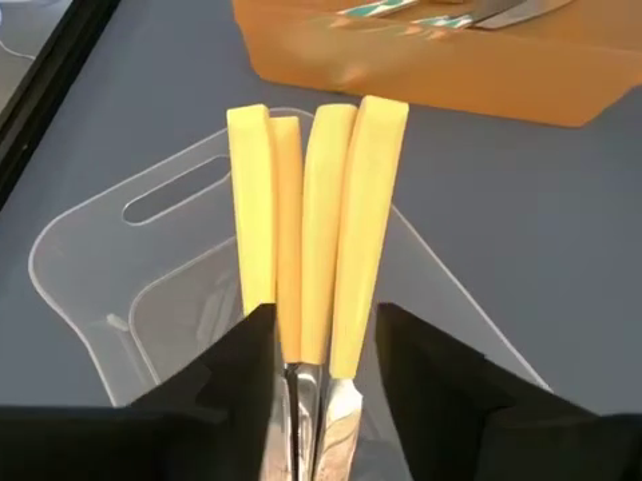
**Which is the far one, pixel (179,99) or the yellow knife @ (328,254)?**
pixel (179,99)

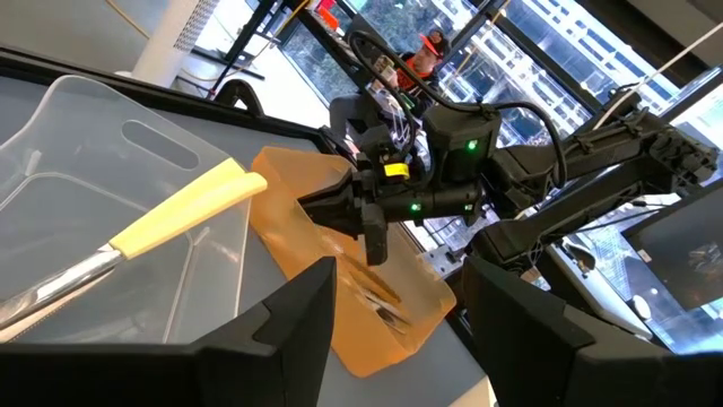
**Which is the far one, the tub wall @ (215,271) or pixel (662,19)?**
pixel (662,19)

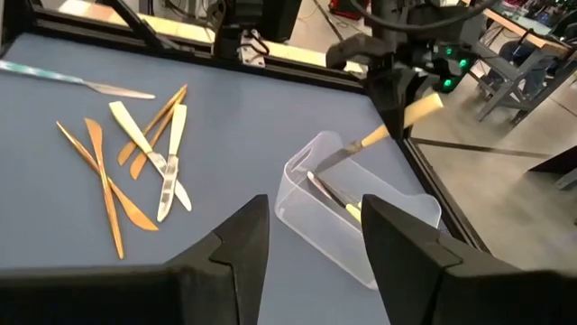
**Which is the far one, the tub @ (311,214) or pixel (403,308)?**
tub @ (311,214)

